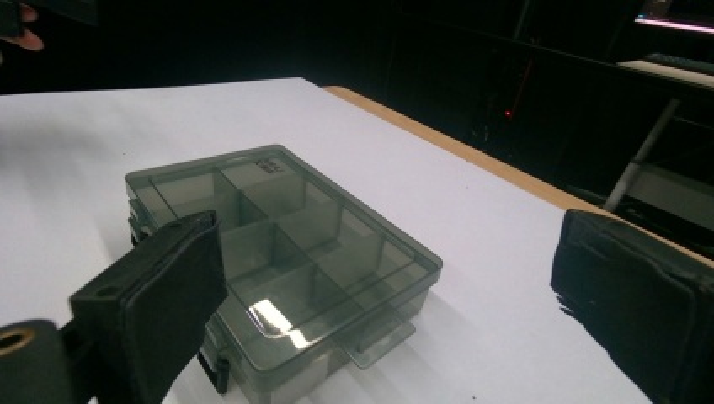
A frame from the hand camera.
Q: Which is closer to the camera if you compare the surface at [379, 157] and the surface at [415, 308]?
A: the surface at [415, 308]
Q: I'd like the distance from the camera to the surface at [457, 51].
A: approximately 1524 millimetres
Q: Is it the case that the small label is closer to the camera than the surface at [522, 113]? Return a boolean.
A: true
